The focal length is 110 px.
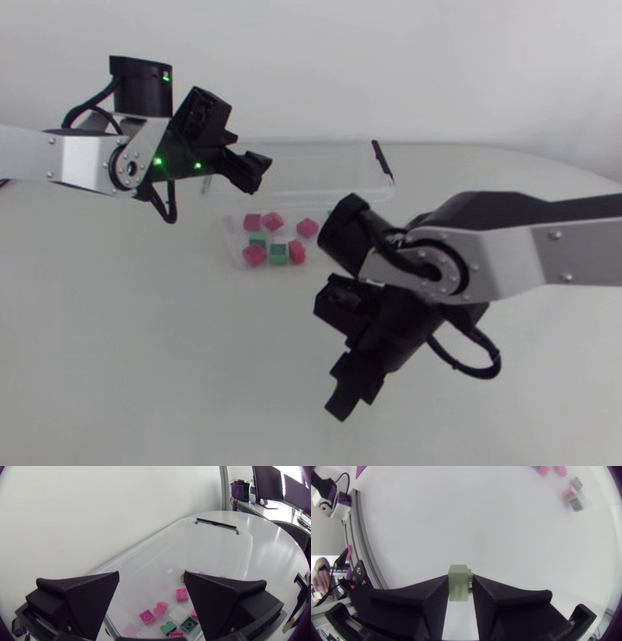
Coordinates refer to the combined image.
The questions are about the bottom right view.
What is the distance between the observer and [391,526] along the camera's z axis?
193 mm

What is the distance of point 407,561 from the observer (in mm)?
185

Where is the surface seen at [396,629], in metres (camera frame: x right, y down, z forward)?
(-0.023, 0.029, 0.026)

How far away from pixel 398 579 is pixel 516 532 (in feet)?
0.76

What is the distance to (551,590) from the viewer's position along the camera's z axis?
14.9 cm

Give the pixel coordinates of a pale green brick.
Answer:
(458, 589)

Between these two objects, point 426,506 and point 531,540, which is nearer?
point 531,540

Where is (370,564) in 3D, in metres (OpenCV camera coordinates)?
(-0.202, 0.036, 0.180)

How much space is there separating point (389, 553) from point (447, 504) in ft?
0.50

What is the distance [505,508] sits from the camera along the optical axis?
0.17 meters

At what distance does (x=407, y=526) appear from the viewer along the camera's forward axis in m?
0.19

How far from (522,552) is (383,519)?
0.940ft

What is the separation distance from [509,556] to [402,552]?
18.7cm

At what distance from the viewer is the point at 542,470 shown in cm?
14.2

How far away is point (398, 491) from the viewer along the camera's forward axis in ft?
0.64

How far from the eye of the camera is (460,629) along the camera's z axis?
6.65 inches

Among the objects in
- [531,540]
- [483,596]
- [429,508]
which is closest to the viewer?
[483,596]

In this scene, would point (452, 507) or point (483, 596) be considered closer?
point (483, 596)
